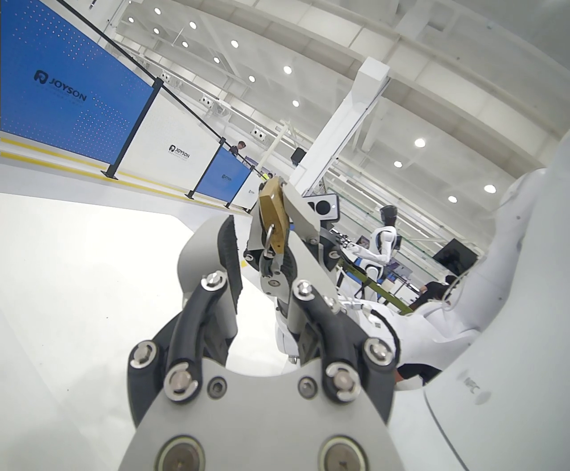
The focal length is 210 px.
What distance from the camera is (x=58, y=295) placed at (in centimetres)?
27.2

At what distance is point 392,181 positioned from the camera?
23.379 feet

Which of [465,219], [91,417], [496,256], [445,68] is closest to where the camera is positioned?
[91,417]

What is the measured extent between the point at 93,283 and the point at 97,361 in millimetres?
137

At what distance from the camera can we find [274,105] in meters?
7.412

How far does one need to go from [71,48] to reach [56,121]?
0.595 meters

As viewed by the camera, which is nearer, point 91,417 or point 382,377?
point 382,377

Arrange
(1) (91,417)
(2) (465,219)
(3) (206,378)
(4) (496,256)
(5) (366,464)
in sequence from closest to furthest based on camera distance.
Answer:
1. (5) (366,464)
2. (3) (206,378)
3. (1) (91,417)
4. (4) (496,256)
5. (2) (465,219)

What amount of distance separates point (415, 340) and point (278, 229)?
39.5cm

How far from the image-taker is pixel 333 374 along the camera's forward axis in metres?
0.070

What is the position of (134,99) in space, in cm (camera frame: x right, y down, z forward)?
(-134.1, -137.3, 202.3)

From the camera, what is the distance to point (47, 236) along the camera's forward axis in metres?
0.341

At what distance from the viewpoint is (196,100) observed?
7.114 m

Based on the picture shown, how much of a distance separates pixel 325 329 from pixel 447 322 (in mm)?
447

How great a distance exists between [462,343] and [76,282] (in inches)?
25.44

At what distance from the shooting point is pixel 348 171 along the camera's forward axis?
7403 mm

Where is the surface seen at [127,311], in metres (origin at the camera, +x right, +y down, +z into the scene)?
(-0.225, 0.116, 0.329)

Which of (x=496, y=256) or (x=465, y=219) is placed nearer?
(x=496, y=256)

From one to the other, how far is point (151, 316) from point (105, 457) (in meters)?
0.197

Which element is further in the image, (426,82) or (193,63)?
(193,63)

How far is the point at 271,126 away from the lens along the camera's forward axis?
728.3 cm

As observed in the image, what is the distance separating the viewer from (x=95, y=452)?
0.171m

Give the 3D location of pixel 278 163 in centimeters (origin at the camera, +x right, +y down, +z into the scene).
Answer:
(27.6, -246.6, 707.5)
